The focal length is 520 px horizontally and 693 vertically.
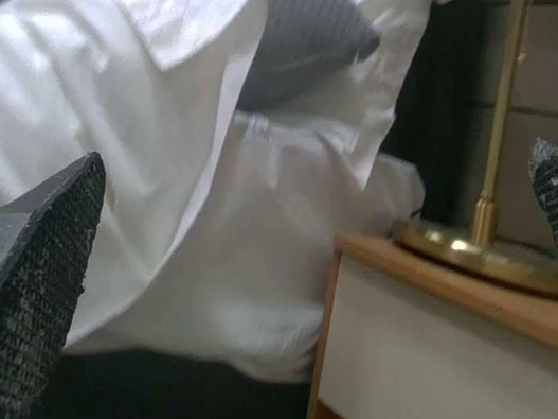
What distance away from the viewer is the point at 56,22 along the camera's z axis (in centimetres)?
41.2

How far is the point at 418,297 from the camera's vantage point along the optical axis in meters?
0.570

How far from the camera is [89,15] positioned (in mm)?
407

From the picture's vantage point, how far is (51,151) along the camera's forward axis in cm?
40.0

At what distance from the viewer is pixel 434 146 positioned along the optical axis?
86.2 centimetres

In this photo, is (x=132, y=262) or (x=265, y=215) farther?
(x=265, y=215)

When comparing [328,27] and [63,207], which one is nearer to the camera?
[63,207]

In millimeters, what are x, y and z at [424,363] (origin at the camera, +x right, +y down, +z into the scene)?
(155, 123, 563)

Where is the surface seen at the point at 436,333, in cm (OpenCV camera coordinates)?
(16.6, 9.7, 55.4)

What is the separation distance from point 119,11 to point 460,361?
413 mm

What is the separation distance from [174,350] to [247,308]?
0.097 meters

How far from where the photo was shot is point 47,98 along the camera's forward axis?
40.0 cm

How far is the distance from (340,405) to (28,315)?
58.9 centimetres

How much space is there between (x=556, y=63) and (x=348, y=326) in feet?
1.647

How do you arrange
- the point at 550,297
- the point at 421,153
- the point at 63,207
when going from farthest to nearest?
the point at 421,153 > the point at 550,297 > the point at 63,207

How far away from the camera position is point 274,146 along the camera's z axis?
621 mm

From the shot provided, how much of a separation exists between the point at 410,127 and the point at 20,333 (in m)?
0.803

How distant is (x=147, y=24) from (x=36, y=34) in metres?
0.093

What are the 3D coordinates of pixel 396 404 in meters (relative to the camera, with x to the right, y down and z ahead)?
(0.130, 0.162, 0.589)

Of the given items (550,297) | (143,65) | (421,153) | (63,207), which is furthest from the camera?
(421,153)

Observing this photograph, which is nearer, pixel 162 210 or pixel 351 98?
pixel 162 210

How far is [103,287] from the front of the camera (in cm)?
41.3

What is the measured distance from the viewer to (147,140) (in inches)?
16.05
